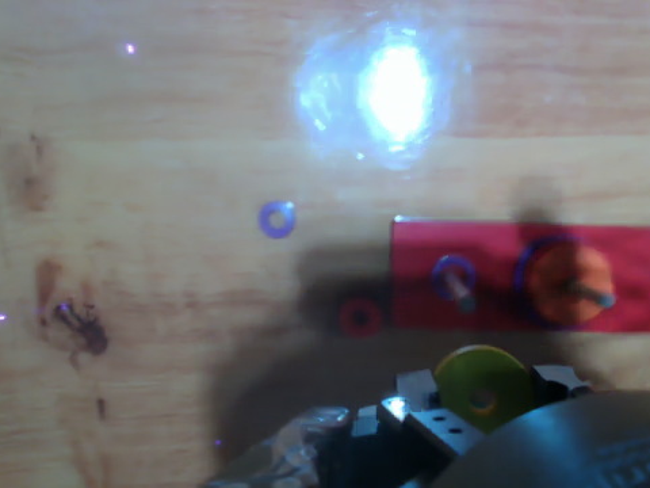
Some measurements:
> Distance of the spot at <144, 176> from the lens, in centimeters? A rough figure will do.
34 cm
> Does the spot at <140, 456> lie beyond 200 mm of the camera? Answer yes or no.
yes
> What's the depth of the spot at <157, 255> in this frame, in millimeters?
342 mm
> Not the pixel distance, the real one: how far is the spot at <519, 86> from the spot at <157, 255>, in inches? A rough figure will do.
8 in
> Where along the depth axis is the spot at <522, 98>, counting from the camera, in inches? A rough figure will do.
13 in
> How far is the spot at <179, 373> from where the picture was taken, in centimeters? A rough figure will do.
35 cm
